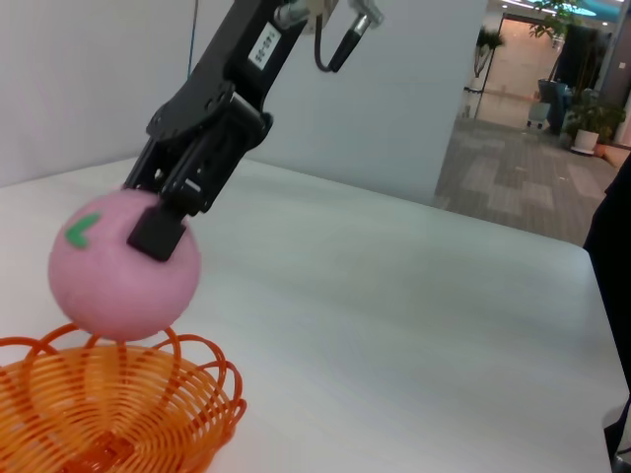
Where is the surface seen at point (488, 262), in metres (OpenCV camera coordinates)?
(0.194, 0.026, 0.651)

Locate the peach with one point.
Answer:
(113, 271)

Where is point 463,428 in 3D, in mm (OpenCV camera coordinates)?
(93, 114, 363)

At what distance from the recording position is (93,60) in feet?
2.186

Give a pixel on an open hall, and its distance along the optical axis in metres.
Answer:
[536,149], 4.269 metres

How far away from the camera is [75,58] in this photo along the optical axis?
63.8cm

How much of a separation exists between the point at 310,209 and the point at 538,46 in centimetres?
362.0

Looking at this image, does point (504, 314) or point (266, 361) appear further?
point (504, 314)

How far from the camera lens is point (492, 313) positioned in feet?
1.727

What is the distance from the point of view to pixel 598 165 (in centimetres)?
418.0

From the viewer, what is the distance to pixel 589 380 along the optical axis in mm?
444

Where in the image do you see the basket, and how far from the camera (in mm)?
[107,415], 293 mm

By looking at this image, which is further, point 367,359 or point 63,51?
point 63,51

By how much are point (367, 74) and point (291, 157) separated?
162 millimetres

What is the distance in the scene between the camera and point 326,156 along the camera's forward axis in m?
0.874

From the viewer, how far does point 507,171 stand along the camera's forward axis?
3.472 meters

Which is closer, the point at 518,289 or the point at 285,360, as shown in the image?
the point at 285,360

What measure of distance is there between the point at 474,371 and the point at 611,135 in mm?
4002

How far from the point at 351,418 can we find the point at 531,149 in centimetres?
423.6

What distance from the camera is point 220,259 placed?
0.535 m
